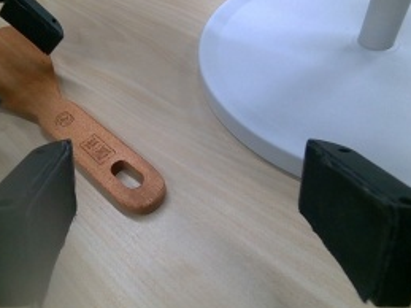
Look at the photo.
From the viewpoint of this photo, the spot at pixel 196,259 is 14.5 cm away.
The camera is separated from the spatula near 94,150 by 17.6 cm.
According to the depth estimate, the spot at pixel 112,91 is 21.6 cm from the camera.
